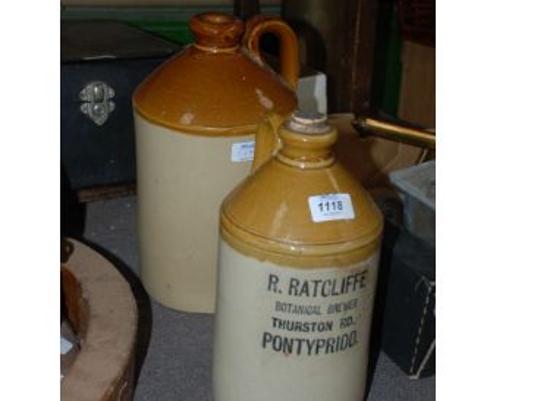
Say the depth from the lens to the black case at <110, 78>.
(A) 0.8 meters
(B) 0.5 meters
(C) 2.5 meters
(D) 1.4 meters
D
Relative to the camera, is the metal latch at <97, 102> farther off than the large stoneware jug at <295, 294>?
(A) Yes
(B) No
A
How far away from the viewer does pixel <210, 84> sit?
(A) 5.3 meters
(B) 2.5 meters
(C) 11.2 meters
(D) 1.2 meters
D
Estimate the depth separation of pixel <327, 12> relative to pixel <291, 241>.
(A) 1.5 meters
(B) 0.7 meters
B
